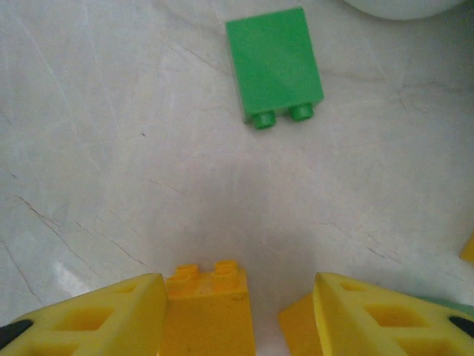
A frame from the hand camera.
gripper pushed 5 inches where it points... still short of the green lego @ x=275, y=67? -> No.
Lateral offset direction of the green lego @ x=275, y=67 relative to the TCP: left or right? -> Right.
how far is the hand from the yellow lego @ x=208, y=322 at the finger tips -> About 15 millimeters.
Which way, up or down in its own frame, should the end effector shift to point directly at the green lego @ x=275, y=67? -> Up.
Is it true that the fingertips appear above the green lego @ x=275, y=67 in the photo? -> No.
